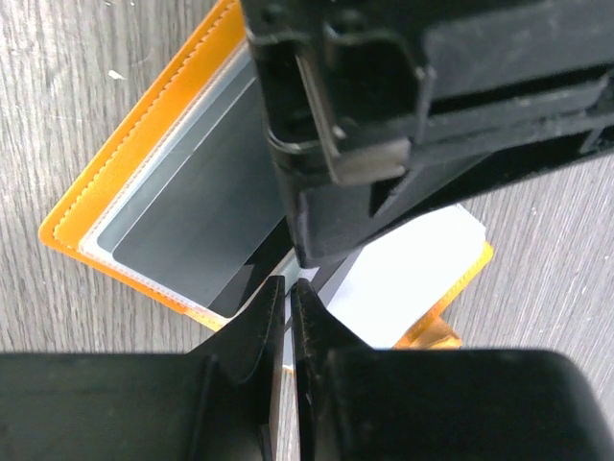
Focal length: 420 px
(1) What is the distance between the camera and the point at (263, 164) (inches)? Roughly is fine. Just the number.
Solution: 6
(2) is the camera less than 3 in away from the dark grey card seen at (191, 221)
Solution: nope
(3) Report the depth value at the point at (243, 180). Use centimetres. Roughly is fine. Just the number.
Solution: 14
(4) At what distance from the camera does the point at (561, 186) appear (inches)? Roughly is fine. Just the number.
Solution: 8
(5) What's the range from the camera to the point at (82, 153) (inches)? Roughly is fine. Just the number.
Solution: 5
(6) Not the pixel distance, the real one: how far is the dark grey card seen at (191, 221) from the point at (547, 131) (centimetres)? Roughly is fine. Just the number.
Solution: 11
